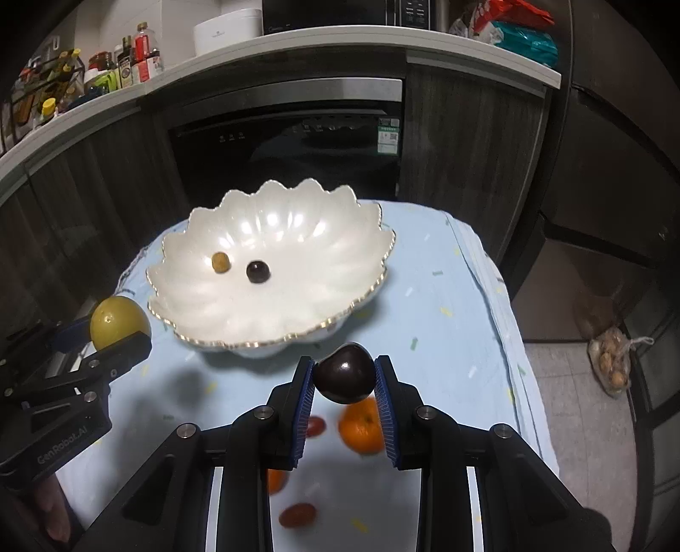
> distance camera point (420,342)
Around 25.1 centimetres.
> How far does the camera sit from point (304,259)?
33.6 centimetres.
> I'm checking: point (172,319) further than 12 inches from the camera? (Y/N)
N.
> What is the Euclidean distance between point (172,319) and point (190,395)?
It comes to 7.7 centimetres.
